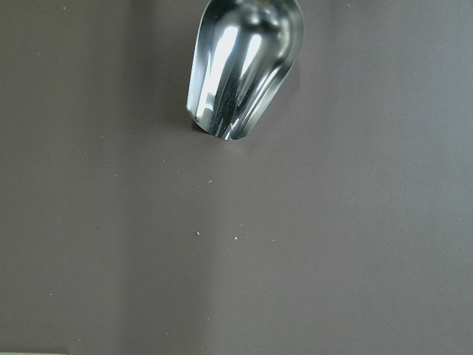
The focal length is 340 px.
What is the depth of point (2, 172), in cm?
37.2
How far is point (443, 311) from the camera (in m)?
0.33
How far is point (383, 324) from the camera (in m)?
0.34
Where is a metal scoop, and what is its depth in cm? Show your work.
Position in the image: (248, 44)
Endpoints: (194, 59), (286, 74)
Size in the image = √((286 − 194)² + (74 − 59)²) = 93 px
Physical size ≈ 8.8 cm
Depth = focal length × physical size / size in the image = 340 × 8.8 / 93 = 32.2 cm
